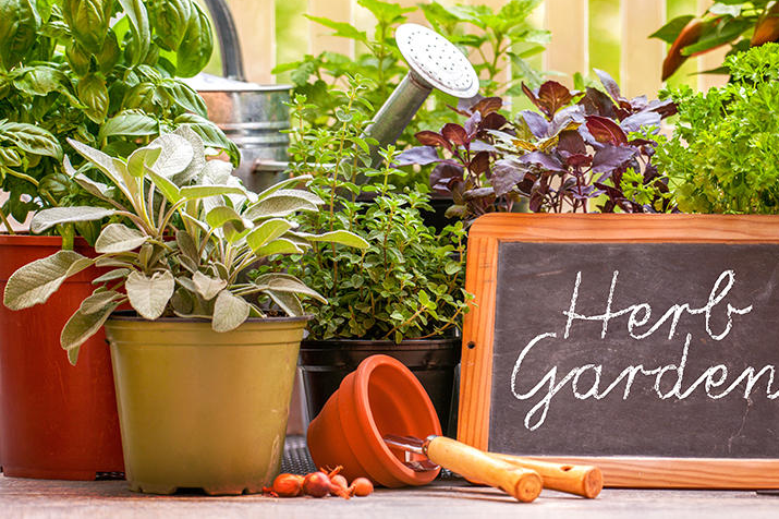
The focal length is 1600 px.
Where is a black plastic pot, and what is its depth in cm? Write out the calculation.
Location: (351, 353)
Endpoints: (299, 366), (455, 369)
Apparent size = √((455 - 299)² + (369 - 366)²) = 156 px
True size ≈ 12.5 cm
Distance from the camera = focal length × true size / apparent size = 1600 × 12.5 / 156 = 128.2 cm
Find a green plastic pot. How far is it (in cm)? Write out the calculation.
Location: (202, 400)
Endpoints: (121, 420), (293, 381)
Apparent size = √((293 - 121)² + (420 - 381)²) = 176 px
True size ≈ 12.6 cm
Distance from the camera = focal length × true size / apparent size = 1600 × 12.6 / 176 = 114.5 cm
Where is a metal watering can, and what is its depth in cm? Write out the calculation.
Location: (274, 109)
Endpoints: (189, 83), (476, 89)
Apparent size = √((476 - 189)² + (89 - 83)²) = 287 px
True size ≈ 27.2 cm
Distance from the camera = focal length × true size / apparent size = 1600 × 27.2 / 287 = 151.6 cm
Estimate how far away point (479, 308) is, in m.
1.24
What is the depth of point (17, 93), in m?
1.22
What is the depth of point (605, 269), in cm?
124.6
